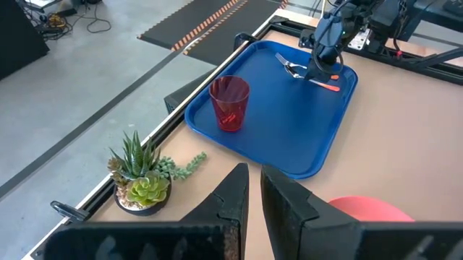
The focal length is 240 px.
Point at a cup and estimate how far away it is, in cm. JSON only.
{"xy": [228, 89], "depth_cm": 55.9}
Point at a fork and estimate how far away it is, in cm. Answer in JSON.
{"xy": [288, 64], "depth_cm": 76.4}
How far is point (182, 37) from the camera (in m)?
2.672
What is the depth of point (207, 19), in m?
2.923
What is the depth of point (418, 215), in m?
0.465
